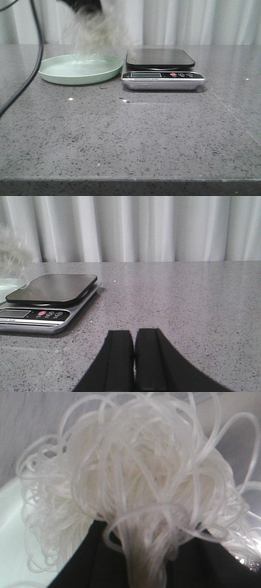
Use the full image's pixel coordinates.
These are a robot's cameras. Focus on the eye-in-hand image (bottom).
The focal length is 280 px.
Q: Tell me the distance from the viewpoint to the noodle nest located at (146, 496). Give it in cm.
A: About 11cm
Q: does point (0, 543) sit further than 40cm away from the lens
A: No
Q: distance from camera to point (84, 445) in cm?
A: About 13cm
Q: how far away is point (91, 526) from the camera in this shot
Give it in cm.
A: About 11cm
Q: What's the extra depth of point (235, 470) beyond point (73, 546) in cm?
A: About 7cm
Q: What's the distance from my viewpoint to point (125, 538) in cm?
A: About 9cm
Q: From the camera, how far is point (149, 518) in cm?
A: About 9cm
